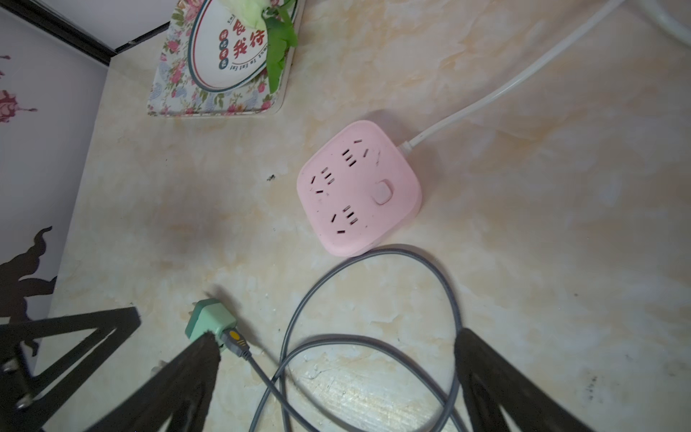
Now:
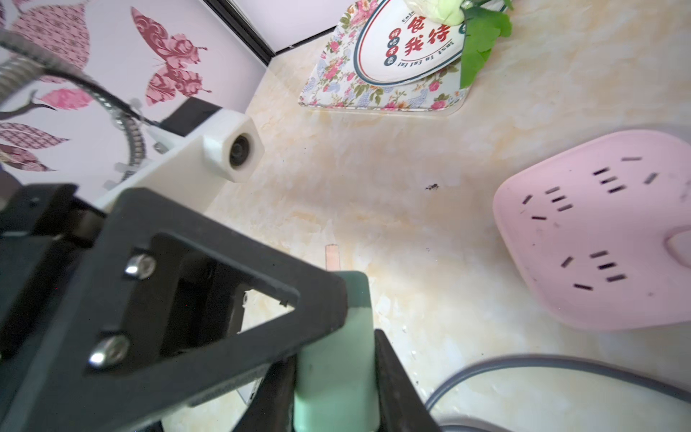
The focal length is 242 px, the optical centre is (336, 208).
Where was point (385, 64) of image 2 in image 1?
[220, 67]
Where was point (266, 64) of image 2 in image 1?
[106, 65]
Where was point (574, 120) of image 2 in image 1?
[346, 111]
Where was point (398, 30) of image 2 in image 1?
[226, 32]
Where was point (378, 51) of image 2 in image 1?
[211, 54]
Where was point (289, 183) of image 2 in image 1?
[158, 198]
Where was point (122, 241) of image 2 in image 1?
moved
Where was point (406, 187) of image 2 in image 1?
[254, 182]
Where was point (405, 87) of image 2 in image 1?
[240, 89]
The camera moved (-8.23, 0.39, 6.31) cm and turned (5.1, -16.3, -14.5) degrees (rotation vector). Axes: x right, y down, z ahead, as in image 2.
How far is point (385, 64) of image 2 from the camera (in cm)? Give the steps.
In image 1: (220, 67)
Lens distortion: small, but non-square pixels can throw off triangulation
Depth by eye ≈ 33.6 cm
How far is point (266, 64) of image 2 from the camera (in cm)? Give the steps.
In image 1: (106, 65)
Lens distortion: small, but non-square pixels can throw off triangulation
Depth by eye ≈ 68.8 cm
